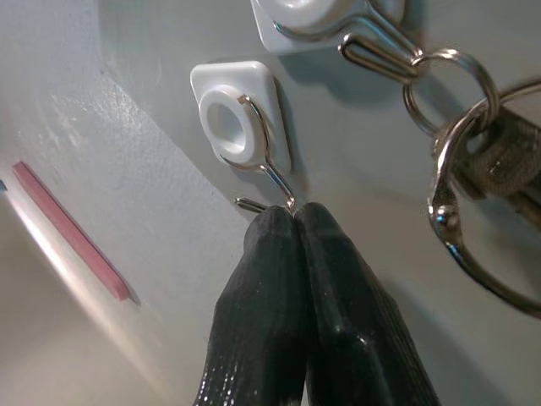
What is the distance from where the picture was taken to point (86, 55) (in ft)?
0.633

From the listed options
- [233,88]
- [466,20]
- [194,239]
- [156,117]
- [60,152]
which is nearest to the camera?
[466,20]

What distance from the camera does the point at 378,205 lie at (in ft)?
0.327

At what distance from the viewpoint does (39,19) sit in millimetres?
212

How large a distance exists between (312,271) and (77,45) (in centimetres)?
20.1

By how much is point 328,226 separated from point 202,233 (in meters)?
0.150

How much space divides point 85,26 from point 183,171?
88 mm

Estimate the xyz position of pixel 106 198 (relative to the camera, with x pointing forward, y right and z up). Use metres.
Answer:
(0.315, -0.151, 0.002)

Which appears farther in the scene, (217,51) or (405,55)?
(217,51)

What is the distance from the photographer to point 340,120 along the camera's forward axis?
0.094 meters

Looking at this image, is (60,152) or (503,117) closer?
(503,117)

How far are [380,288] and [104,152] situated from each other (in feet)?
0.798

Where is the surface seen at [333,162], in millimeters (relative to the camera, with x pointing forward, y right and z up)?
(104, 19, 11)

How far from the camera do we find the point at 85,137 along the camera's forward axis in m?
0.263

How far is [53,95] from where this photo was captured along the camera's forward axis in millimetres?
262

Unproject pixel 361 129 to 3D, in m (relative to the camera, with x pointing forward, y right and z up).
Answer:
(0.091, 0.024, 0.019)

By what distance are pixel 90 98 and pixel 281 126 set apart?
0.169 m

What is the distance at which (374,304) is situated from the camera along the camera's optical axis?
61mm

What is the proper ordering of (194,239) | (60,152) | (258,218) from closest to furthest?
(258,218) < (194,239) < (60,152)

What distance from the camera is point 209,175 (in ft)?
0.561

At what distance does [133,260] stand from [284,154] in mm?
306

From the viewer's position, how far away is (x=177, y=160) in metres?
0.187

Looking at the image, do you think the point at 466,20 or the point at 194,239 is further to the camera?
the point at 194,239
